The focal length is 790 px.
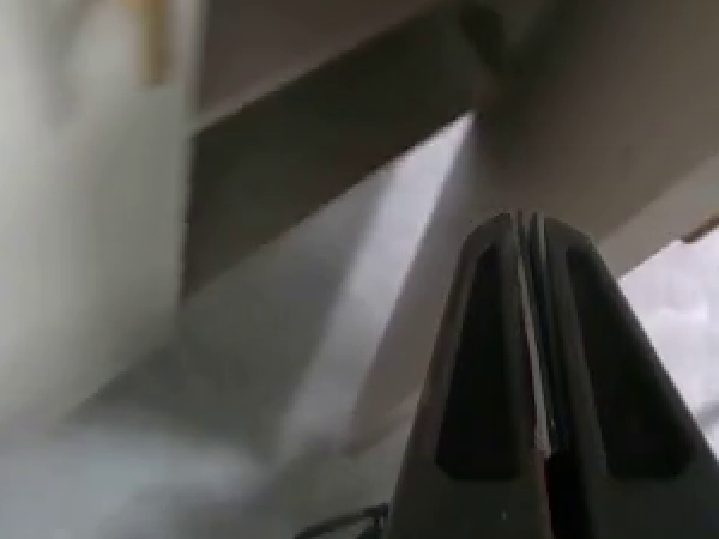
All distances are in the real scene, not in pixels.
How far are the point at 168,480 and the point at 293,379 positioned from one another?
5.83 inches

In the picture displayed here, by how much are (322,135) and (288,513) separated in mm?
362

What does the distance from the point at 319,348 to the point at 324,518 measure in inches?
6.65

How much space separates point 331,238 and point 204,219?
0.634ft

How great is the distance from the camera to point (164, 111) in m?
0.353

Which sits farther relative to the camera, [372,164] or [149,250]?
[372,164]

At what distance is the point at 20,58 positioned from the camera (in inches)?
10.21

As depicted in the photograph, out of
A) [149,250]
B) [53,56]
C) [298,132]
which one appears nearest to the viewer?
[53,56]

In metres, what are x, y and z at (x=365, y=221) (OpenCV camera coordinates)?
(0.010, -0.053, 0.878)

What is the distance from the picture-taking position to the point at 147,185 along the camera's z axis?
400mm

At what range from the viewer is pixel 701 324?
0.941 metres

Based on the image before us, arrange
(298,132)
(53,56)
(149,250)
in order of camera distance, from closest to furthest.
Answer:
(53,56) → (149,250) → (298,132)

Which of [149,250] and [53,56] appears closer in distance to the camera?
[53,56]

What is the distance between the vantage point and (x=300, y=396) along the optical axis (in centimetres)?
80.0

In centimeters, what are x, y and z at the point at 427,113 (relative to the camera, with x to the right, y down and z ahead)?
(7.1, -15.8, 79.7)

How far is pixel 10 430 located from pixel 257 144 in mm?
309

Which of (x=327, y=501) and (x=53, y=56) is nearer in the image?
(x=53, y=56)

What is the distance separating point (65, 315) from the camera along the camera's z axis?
1.565 feet

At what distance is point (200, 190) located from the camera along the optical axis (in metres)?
0.705

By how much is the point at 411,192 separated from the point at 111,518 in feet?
1.483

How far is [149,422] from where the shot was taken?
0.755 meters

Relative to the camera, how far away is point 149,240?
0.466 metres

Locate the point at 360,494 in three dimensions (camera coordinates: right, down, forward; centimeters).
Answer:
(0.3, 22.5, 78.5)
